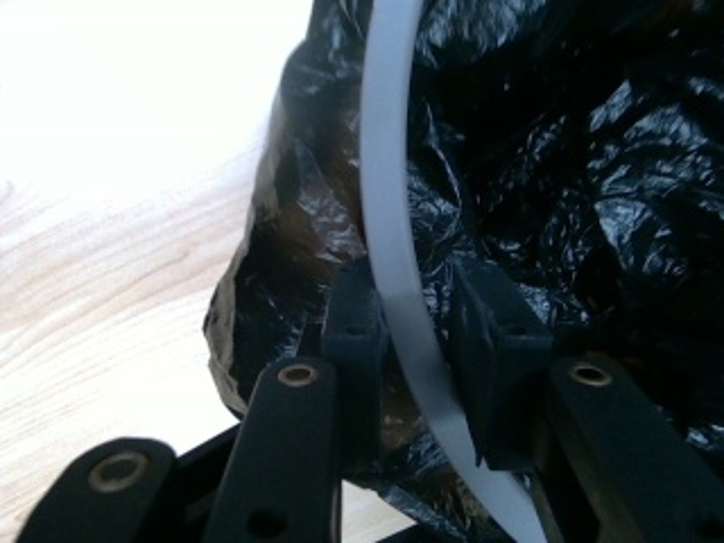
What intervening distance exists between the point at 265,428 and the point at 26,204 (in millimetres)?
376

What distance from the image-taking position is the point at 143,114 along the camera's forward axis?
1.148 ft

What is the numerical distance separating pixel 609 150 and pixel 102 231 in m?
0.331

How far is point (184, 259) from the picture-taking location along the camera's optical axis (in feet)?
1.188

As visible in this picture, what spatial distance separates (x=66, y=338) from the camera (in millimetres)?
364

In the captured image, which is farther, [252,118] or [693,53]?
[252,118]

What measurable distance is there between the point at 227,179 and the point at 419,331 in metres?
0.295

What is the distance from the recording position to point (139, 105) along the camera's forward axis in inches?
13.75

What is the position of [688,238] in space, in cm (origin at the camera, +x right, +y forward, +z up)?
(14.7, 21.8, 1.5)

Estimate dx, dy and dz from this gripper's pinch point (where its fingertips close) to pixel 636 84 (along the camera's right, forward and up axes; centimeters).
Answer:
(10.9, 9.8, 8.9)

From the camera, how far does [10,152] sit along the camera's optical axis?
34.8cm

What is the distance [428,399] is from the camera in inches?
3.81

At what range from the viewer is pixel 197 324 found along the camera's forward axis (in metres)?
0.367

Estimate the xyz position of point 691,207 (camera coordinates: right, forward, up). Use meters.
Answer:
(0.146, 0.215, 0.029)

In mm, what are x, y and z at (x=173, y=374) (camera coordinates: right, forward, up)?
(-142, 371, -78)

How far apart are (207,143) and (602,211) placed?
0.265 meters

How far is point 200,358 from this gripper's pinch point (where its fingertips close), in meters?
0.295

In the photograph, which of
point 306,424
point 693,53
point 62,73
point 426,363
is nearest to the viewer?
point 306,424

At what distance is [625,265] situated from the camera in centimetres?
22.7

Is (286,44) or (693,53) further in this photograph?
(286,44)

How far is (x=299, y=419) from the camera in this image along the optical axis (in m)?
0.062

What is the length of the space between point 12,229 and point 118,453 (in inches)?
14.64

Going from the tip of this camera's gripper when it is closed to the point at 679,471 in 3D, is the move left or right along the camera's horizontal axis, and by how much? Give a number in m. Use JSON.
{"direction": "right", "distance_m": 0.024}

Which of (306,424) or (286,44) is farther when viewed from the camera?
(286,44)

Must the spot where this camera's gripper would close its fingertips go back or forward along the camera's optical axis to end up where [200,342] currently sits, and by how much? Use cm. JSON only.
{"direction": "forward", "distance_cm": 25.6}

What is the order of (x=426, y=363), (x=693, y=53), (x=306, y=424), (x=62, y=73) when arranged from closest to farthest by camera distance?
(x=306, y=424)
(x=426, y=363)
(x=693, y=53)
(x=62, y=73)

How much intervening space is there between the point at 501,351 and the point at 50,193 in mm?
376
